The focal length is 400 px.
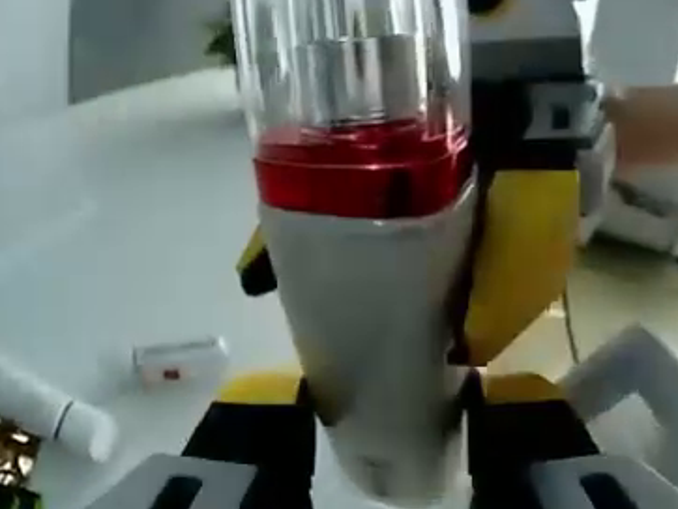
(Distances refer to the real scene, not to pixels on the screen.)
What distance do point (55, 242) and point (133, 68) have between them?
9.035 feet

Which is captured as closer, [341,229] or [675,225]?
[341,229]

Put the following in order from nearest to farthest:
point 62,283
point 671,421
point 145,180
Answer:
point 671,421, point 62,283, point 145,180

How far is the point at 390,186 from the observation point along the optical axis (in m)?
0.059

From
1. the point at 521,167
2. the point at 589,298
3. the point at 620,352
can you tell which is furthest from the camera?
the point at 589,298

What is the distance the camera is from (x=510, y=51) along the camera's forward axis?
0.424ft

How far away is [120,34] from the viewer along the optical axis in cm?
236.3

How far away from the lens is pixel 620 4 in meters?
1.368

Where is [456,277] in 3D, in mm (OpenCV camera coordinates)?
(22, 5, 72)

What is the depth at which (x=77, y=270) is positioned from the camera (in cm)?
40.2

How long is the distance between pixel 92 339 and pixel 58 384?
2.47 inches

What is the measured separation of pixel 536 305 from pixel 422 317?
0.076 feet

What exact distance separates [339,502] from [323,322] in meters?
0.241

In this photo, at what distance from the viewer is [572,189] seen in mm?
74

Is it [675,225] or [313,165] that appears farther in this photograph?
[675,225]

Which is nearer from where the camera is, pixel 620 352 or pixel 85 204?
pixel 620 352

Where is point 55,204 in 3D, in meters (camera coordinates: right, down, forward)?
(-0.447, -0.058, 0.504)

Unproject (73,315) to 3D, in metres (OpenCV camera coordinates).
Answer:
(-0.278, 0.073, 0.347)

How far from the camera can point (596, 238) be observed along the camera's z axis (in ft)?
7.187

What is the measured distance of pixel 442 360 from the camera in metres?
0.080

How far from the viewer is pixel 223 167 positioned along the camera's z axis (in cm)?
68.1

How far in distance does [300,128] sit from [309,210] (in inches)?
0.53

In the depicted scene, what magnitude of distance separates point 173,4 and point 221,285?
2.687 meters
